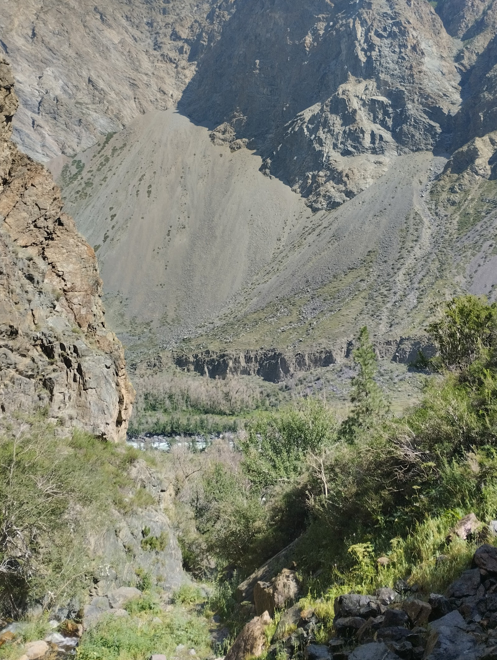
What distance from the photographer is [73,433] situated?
1771 cm

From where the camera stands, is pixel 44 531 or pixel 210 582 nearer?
pixel 44 531

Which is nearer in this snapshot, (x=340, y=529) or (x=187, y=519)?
(x=340, y=529)

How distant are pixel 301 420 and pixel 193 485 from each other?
15259mm

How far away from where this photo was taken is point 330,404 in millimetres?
54403

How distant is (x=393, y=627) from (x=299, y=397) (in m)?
22.3

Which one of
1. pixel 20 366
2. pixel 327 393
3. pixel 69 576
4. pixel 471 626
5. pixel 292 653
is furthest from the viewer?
pixel 327 393

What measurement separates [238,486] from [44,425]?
14.0m

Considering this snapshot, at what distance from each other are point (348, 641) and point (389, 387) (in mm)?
64632

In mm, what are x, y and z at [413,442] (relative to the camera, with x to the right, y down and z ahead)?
(3021, 2055, 8842)

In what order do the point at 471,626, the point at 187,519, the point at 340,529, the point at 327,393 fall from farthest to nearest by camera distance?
the point at 327,393 → the point at 187,519 → the point at 340,529 → the point at 471,626

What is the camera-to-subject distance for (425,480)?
8.11 metres

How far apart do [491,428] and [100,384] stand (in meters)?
15.6

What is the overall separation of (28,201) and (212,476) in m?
19.1

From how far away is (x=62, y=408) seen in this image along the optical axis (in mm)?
18049

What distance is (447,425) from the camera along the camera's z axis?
27.8 feet

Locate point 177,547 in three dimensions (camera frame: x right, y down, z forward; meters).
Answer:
(-2.77, 8.59, 19.84)

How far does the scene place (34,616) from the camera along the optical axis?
1130 centimetres

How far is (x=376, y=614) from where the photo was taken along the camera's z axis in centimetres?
563

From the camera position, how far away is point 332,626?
612 cm

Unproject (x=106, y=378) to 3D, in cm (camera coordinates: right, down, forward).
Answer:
(-583, 201, 2052)

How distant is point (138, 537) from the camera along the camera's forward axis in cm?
1694

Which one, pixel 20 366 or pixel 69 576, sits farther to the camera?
pixel 20 366
